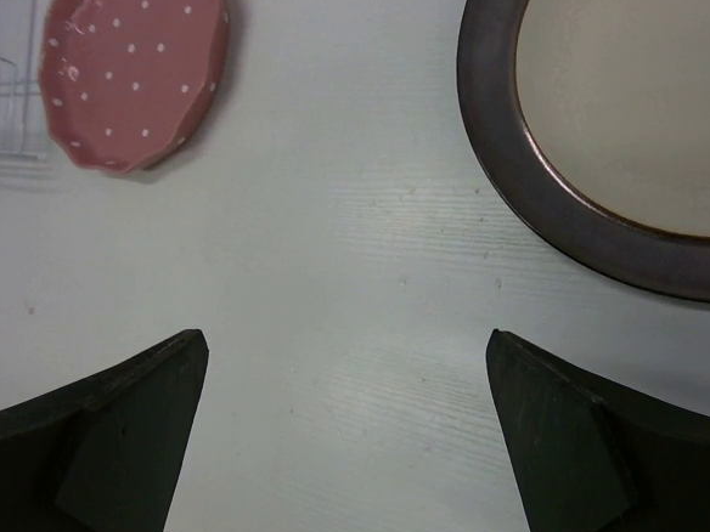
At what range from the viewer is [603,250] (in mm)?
208

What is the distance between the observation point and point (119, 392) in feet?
0.304

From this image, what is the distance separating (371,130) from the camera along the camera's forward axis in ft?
0.943

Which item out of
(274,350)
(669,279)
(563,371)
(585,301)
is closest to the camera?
(563,371)

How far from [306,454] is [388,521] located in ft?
0.206

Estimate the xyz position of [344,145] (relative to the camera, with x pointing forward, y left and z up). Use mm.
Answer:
(295, 7, 74)

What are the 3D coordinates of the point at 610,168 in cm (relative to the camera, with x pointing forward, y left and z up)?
(23.0, -12.2, 4.7)

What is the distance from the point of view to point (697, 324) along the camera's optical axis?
21.4cm

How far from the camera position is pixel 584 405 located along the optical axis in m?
0.087

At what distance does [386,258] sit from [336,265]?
0.033 metres

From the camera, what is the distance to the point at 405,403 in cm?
27.2

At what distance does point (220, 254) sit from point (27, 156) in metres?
0.255

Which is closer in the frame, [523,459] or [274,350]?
[523,459]

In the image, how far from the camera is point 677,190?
21.8 cm

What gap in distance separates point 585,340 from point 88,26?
436mm

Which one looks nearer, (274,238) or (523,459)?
(523,459)

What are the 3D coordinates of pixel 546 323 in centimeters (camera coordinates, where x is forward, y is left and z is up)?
(24.1, -9.6, -2.9)

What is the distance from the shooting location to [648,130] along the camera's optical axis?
0.224 meters

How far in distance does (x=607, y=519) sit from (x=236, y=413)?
280mm

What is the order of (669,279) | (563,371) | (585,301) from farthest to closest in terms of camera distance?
(585,301) → (669,279) → (563,371)

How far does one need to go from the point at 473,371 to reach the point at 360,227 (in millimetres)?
104

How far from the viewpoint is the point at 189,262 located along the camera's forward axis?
0.347 metres

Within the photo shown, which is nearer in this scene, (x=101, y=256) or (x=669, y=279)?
(x=669, y=279)
